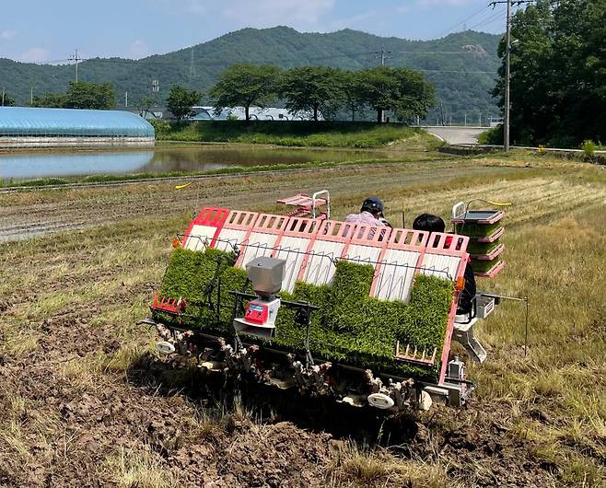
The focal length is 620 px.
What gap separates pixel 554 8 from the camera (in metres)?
68.6

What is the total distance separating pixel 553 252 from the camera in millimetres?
11094

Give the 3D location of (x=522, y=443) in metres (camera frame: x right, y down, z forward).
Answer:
(1.62, 1.47, 4.60)

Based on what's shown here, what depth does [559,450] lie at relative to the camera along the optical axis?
4.46 metres

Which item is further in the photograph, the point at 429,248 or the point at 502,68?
the point at 502,68

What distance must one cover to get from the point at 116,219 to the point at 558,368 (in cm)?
1165

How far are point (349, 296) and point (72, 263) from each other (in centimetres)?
663

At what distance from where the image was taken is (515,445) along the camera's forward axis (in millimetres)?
4590

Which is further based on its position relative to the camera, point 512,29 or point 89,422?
point 512,29

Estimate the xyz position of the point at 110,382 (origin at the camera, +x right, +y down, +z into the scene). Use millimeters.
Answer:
(-1702, 1229, 5516)

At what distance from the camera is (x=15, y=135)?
173 feet

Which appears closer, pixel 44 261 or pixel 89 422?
pixel 89 422

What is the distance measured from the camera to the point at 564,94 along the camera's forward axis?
188 ft

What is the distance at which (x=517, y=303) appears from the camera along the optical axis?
7.93 m

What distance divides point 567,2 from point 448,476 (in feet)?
242

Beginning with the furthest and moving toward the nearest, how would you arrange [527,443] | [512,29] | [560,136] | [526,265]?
[512,29] > [560,136] > [526,265] > [527,443]

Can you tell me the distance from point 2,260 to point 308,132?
68.1 metres

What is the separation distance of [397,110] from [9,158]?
153ft

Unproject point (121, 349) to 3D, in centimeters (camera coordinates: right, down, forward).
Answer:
(-181, 105, 619)

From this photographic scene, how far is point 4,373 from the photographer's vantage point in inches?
219

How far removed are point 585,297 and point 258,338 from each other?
5089 mm

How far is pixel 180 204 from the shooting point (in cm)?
1800

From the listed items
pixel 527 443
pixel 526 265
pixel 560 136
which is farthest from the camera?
pixel 560 136
